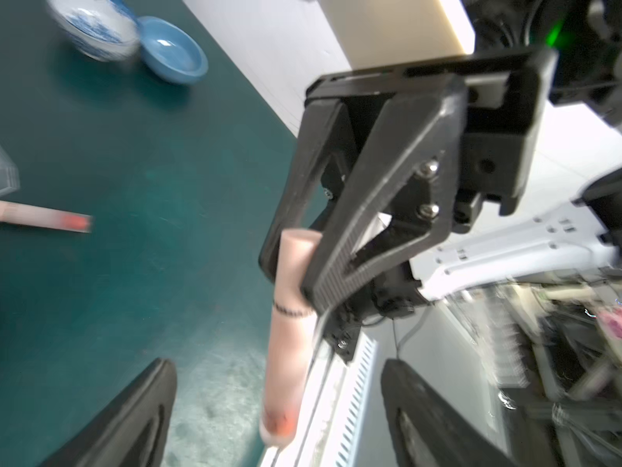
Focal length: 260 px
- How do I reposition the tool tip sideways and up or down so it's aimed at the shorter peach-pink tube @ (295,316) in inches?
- It needs 0.2 inches to the right and 0.5 inches up.
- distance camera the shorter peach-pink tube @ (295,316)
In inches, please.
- The shorter peach-pink tube @ (295,316) sits about 4.0 inches away.
